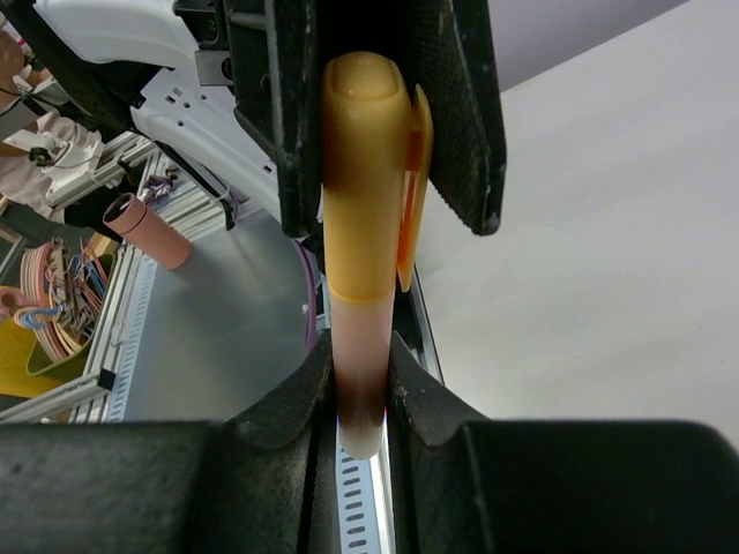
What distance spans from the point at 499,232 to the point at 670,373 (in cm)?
22.6

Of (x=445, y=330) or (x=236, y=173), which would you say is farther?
(x=445, y=330)

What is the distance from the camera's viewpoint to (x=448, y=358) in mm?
469

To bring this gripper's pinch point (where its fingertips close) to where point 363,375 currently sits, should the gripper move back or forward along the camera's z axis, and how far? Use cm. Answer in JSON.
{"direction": "back", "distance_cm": 3.6}

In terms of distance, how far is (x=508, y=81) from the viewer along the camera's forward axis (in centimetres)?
70.7

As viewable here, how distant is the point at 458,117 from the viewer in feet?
0.20

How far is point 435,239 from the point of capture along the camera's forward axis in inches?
22.16

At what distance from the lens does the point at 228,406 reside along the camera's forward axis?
0.57m

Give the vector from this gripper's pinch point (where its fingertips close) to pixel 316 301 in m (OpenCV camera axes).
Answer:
(-0.064, 0.010, 0.443)

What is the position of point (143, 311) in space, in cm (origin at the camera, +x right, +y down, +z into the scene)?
(-38.6, 5.7, 77.5)

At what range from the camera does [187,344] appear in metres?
0.67

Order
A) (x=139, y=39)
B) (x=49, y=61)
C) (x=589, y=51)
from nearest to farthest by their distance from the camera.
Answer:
(x=139, y=39) < (x=49, y=61) < (x=589, y=51)

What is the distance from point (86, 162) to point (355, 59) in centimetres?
136.2

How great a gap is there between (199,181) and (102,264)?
892 millimetres

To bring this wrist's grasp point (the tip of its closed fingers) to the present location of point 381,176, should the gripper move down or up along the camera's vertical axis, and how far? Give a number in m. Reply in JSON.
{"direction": "up", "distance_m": 0.037}

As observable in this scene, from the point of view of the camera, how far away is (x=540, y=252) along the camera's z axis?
48.6 cm

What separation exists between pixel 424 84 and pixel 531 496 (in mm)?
61

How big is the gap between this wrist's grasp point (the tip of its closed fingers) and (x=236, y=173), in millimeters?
323

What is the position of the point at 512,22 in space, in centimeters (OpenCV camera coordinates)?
(20.6, -36.4, 63.7)

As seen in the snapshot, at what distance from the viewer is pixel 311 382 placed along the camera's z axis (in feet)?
0.33

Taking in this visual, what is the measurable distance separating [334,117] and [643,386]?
1.329ft

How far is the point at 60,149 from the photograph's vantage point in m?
1.16

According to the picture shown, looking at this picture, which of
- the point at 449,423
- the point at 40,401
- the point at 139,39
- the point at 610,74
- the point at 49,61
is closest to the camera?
the point at 449,423

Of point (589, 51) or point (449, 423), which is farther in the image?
point (589, 51)

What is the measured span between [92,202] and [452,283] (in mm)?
1204

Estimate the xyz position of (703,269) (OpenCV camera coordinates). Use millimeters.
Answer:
(302, -8, 401)

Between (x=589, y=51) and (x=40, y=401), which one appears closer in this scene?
(x=589, y=51)
